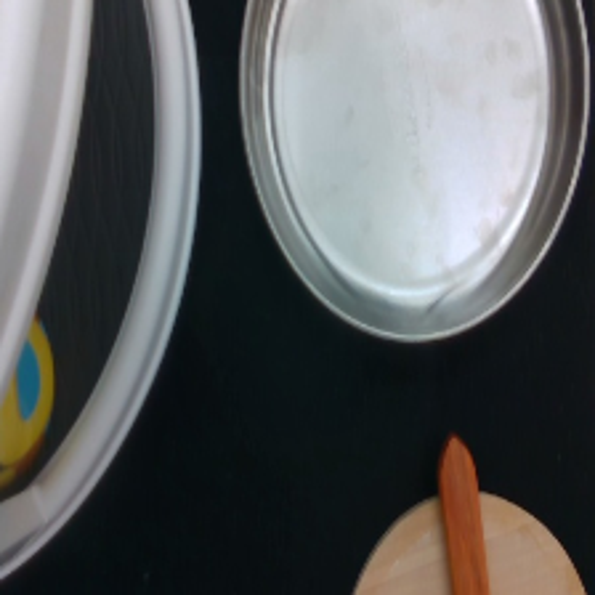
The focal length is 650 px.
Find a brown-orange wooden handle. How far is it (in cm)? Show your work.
Location: (463, 516)
Endpoints: (441, 518), (478, 514)
Size in pixels = sqrt((478 - 441)^2 + (518 - 514)^2) = 37 px
True size: about 1.7 cm
Distance = focal length * true size / size in pixels = 650 * 1.7 / 37 = 29.9 cm
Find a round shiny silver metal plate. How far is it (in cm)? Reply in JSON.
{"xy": [413, 160], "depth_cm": 32.3}
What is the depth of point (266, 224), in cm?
32.3
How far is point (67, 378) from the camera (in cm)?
31.8
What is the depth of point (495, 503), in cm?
31.7
